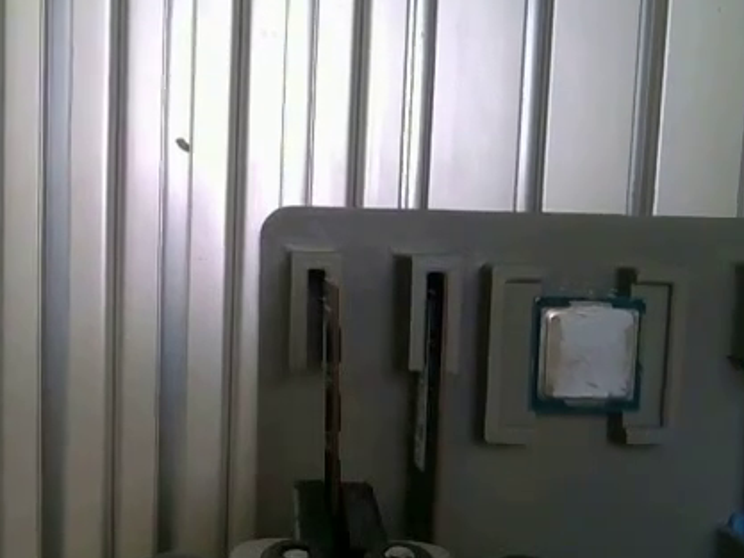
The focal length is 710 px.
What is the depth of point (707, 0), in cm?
23.4
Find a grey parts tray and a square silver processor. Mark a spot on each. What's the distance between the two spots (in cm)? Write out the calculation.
Grey parts tray: at (621, 494), depth ≈ 23.9 cm
Square silver processor: at (589, 337), depth ≈ 22.3 cm
Difference across the image ≈ 5.7 cm
Depth difference = 23.9 - 22.3 = 1.6 cm
Distance = √(difference across the image² + depth difference²) = √(5.7² + 1.6²) = 5.9 cm
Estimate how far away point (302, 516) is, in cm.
14.7
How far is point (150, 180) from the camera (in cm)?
23.4
